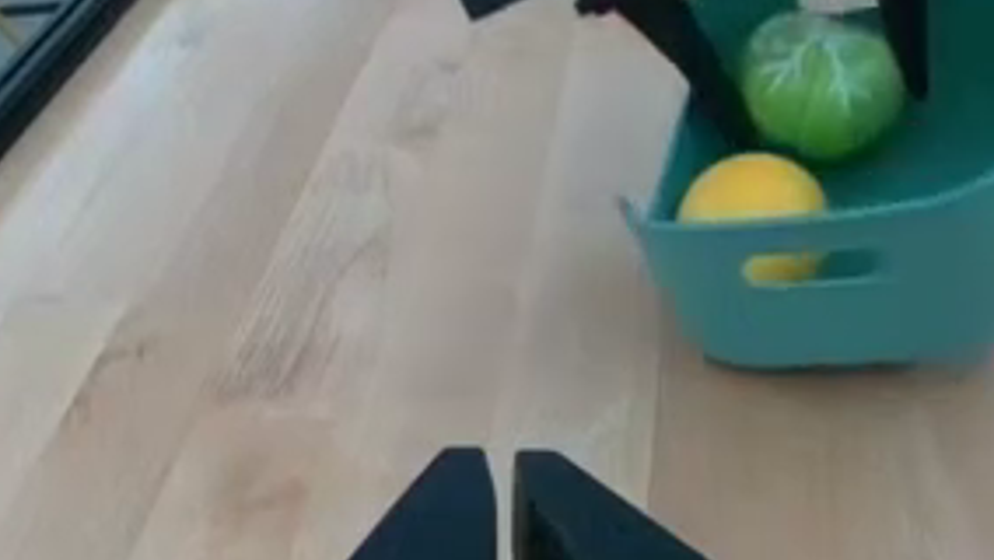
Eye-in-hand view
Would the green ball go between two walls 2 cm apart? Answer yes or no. no
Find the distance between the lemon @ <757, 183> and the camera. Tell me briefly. 32.2 cm.
